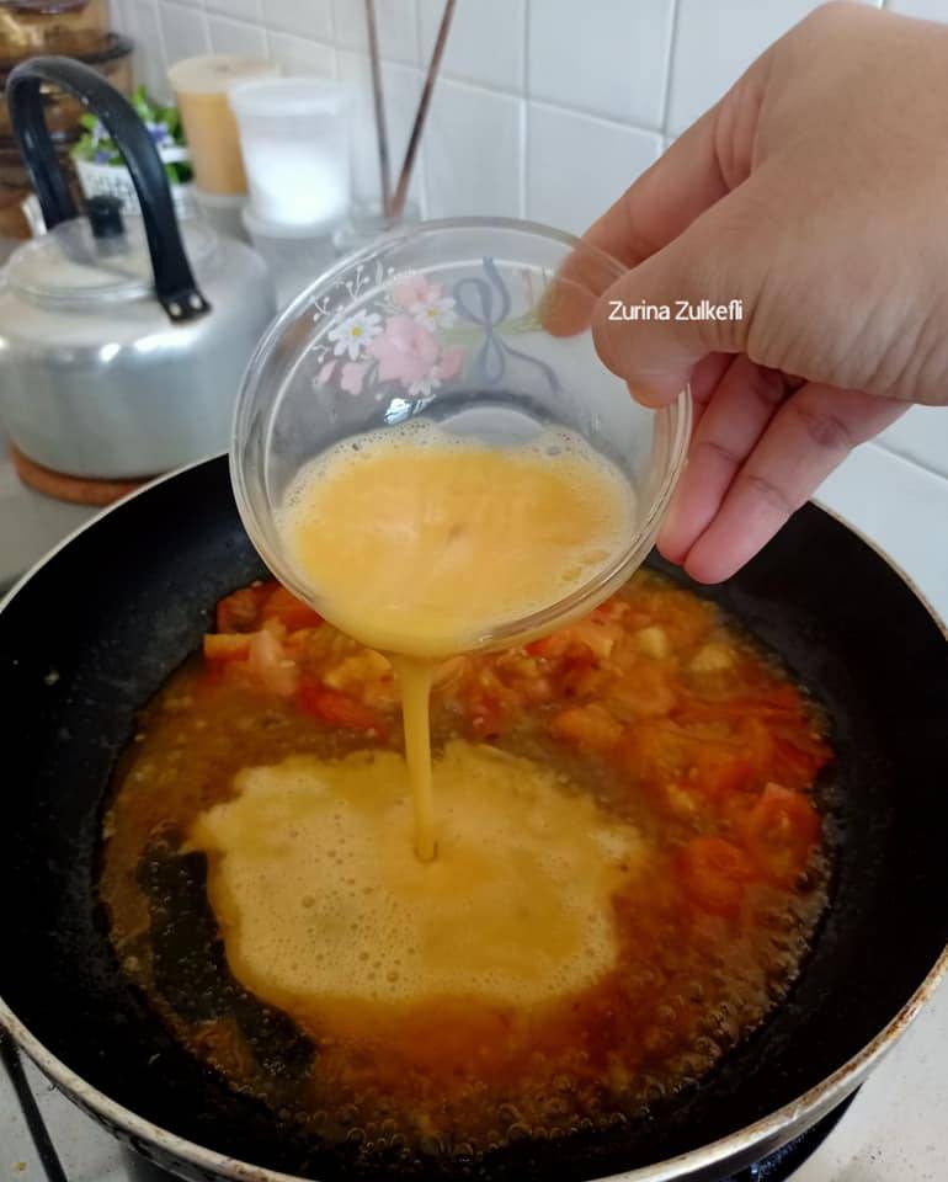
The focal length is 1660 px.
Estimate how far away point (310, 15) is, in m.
1.089
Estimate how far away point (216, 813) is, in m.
0.781
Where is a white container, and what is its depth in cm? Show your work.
Location: (294, 149)
Endpoints: (281, 78), (309, 225)
Size in pixels = √((309 − 281)² + (225 − 78)²) = 150 px
Physical size ≈ 9.5 cm
Distance from the camera = focal length × physical size ÷ size in pixels = 1660 × 9.5 ÷ 150 = 105.1 cm
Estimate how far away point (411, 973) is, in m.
0.712
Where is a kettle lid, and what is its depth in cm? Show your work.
Location: (100, 256)
Endpoints: (9, 271), (216, 237)
Size in pixels = √((216 − 9)² + (271 − 237)²) = 210 px
Physical size ≈ 11.9 cm
Distance from the camera = focal length × physical size ÷ size in pixels = 1660 × 11.9 ÷ 210 = 94.1 cm
